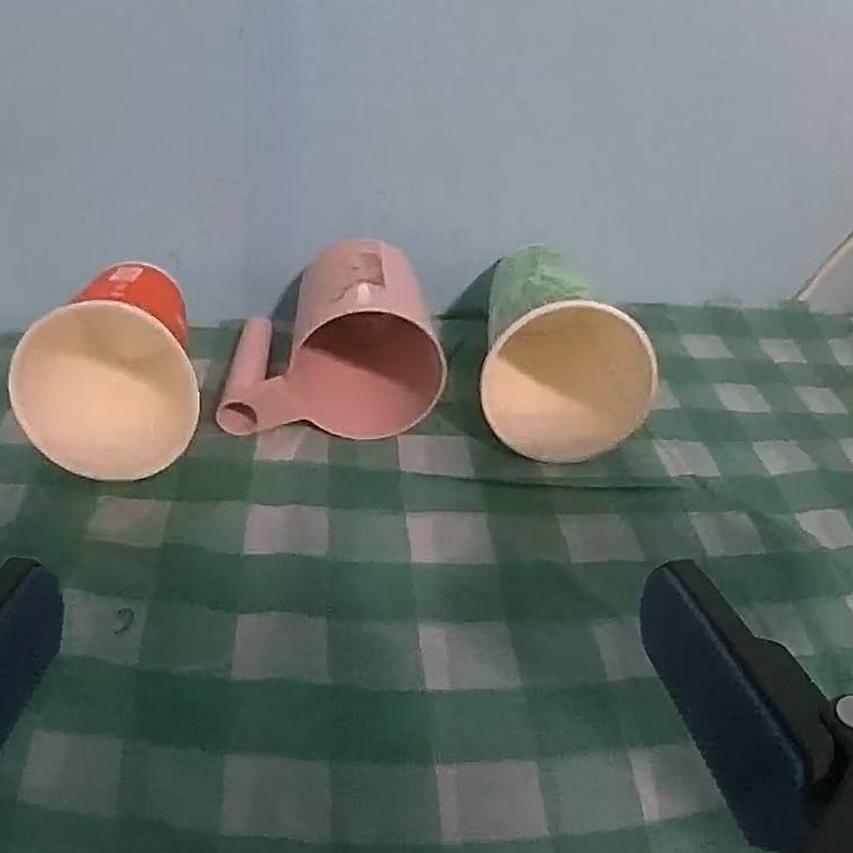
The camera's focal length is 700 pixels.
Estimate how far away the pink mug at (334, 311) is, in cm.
38.7
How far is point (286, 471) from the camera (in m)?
0.329
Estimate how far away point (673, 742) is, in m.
0.209
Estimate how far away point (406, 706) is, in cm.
22.7
